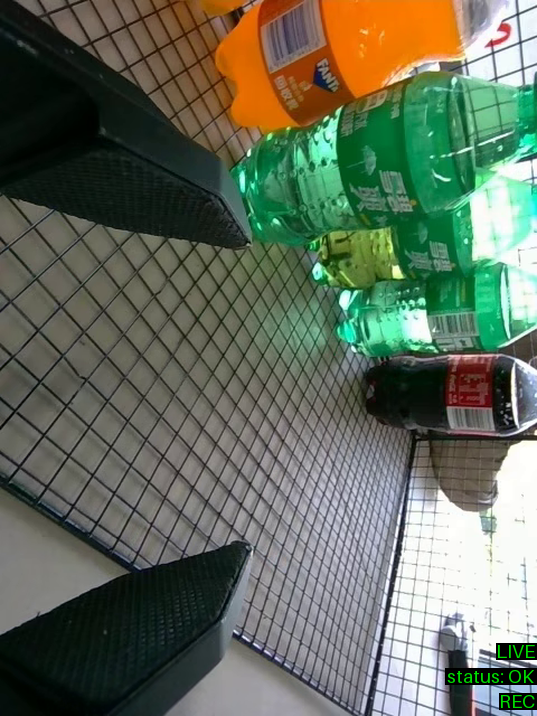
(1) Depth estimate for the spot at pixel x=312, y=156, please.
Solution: It's roughly 214 mm from the lens.
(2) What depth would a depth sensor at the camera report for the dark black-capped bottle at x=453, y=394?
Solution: Depth: 336 mm.
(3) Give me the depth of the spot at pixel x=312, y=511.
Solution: Estimated at 302 mm.
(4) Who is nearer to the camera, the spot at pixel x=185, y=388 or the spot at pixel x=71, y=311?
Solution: the spot at pixel x=71, y=311
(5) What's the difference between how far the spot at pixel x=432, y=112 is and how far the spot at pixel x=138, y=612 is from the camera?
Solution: Something like 110 mm.
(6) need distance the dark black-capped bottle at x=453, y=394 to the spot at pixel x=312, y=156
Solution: It's about 213 mm.
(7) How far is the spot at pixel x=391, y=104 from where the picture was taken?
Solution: 191 mm.
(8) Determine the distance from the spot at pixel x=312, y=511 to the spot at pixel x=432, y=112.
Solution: Approximately 243 mm.
